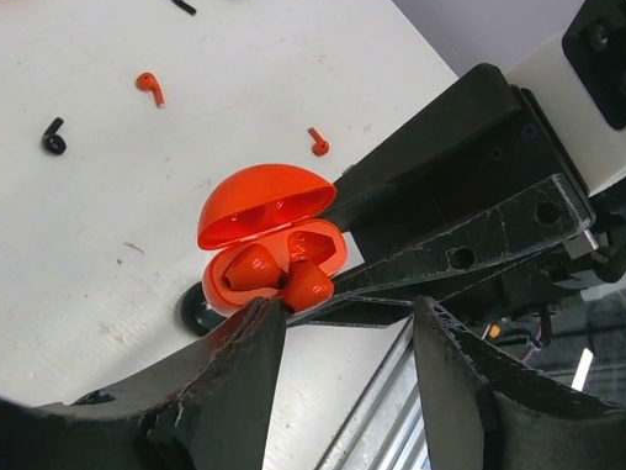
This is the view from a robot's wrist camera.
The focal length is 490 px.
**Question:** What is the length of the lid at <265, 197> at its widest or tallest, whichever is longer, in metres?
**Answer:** 0.04 metres.

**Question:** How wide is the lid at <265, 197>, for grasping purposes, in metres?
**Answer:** 0.02 metres.

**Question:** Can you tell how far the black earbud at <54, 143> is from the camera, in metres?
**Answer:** 0.37 metres.

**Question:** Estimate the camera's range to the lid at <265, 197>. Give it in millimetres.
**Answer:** 143 millimetres.

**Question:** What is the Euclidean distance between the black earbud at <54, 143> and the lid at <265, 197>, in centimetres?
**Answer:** 31 centimetres.

